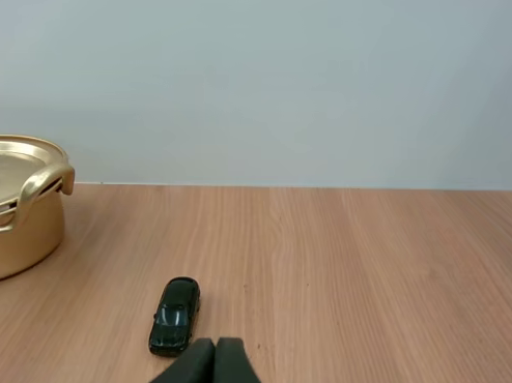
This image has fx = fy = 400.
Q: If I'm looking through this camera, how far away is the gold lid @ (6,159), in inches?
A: 13.8 in.
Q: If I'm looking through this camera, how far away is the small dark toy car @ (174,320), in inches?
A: 10.9 in.
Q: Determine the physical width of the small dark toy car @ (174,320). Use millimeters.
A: Around 28 mm across.
